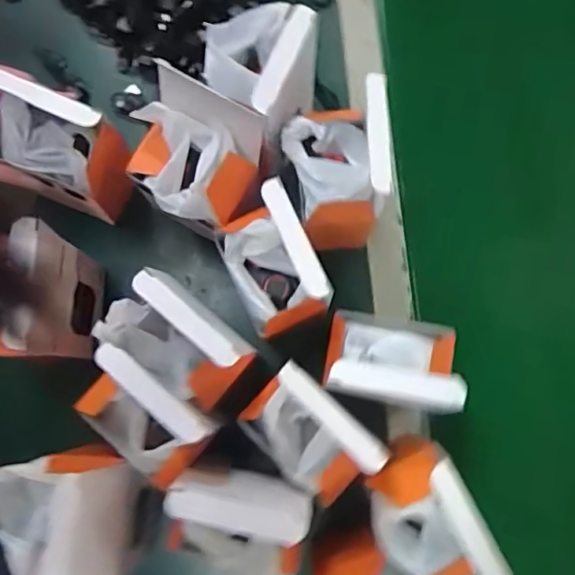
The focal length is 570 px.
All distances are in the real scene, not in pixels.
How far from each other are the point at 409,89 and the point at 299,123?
62.8 cm

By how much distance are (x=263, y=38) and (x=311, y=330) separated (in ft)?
0.90

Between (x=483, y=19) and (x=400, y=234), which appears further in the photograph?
(x=483, y=19)

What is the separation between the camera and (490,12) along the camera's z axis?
0.84m

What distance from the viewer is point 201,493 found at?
393 mm

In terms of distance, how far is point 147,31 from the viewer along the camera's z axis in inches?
23.13

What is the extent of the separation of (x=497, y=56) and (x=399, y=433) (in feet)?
2.14

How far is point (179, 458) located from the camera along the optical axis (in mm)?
464

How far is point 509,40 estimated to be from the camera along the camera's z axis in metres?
0.86

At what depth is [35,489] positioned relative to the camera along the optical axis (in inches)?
17.58

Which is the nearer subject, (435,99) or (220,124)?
(220,124)

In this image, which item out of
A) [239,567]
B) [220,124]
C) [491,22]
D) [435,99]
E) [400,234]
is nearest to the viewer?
[239,567]

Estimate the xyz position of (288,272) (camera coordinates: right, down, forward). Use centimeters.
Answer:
(0.1, -1.2, 47.2)

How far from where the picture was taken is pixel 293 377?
15.68 inches

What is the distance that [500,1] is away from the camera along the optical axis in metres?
0.83

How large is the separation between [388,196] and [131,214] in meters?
0.30

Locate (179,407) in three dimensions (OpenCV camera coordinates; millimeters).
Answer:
(-74, 83, 399)

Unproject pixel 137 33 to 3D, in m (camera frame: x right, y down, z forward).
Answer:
(-0.156, -0.264, 0.594)

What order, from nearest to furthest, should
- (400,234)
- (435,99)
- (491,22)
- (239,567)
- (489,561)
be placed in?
(489,561), (239,567), (400,234), (491,22), (435,99)

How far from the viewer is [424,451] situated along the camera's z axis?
442 millimetres

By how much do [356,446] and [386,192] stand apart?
0.18 metres

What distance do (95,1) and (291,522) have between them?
0.56 meters

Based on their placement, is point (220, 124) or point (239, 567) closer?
point (239, 567)
